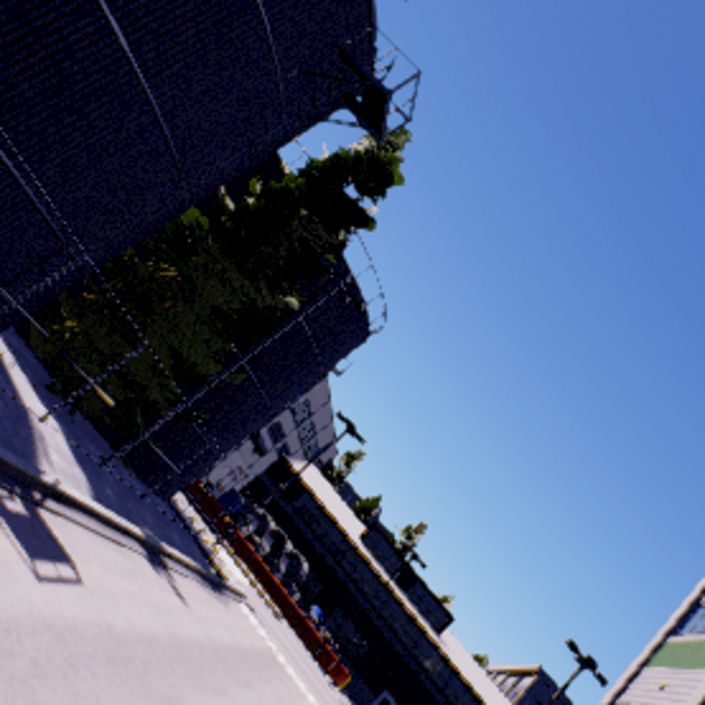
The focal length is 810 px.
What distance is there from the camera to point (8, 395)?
20206 mm

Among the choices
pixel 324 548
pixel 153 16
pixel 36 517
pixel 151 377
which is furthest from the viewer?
pixel 324 548

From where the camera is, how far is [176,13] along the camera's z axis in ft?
54.5

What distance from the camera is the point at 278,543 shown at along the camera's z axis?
74.4m

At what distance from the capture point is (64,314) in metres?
29.6

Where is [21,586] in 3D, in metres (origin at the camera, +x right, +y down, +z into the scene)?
(-4.06, 2.79, 11.40)

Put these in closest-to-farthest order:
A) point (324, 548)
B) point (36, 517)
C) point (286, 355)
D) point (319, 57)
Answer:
point (36, 517) → point (319, 57) → point (286, 355) → point (324, 548)

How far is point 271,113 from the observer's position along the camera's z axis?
65.9ft

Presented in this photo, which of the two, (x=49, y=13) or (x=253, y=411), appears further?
(x=253, y=411)

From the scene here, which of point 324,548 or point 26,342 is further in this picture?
point 324,548

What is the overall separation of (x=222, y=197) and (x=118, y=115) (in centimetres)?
1477

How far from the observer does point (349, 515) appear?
83788mm

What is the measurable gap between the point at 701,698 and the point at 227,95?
63.7 ft

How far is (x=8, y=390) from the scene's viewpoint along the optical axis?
68.1ft

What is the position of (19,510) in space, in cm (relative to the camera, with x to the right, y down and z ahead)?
(-514, 230, 1408)

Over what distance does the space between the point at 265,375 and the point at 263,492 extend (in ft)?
130

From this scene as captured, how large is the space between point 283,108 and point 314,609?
5374 cm

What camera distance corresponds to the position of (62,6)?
15333 millimetres

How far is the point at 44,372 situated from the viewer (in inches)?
1236

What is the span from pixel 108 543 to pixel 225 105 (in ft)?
33.3

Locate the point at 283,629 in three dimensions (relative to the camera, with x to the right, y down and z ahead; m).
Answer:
(-4.04, 17.36, 57.48)

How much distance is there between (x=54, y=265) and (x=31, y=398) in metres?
4.84

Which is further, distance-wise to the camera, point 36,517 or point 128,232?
point 128,232
